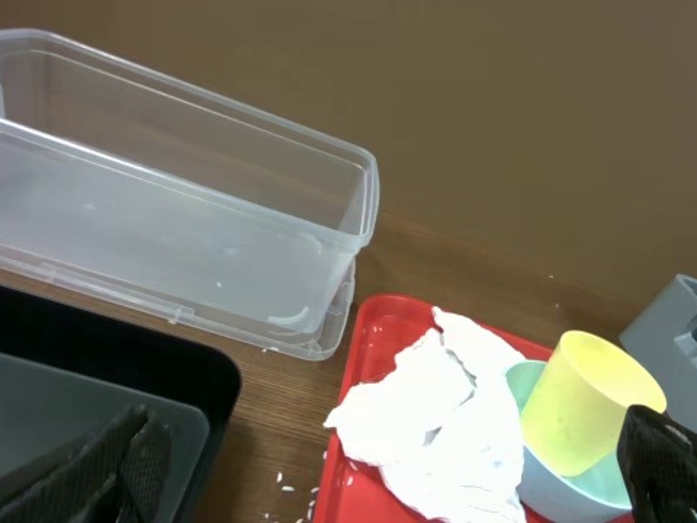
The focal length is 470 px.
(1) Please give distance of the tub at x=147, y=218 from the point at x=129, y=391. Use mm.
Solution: 107 millimeters
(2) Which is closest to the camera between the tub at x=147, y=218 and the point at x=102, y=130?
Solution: The tub at x=147, y=218
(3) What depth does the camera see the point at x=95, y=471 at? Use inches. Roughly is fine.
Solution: 3 inches
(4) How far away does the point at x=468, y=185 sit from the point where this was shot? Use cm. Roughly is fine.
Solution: 60 centimeters
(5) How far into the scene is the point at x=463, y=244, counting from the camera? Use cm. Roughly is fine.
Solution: 62 centimeters
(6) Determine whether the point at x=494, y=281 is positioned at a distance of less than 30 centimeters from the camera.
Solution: No
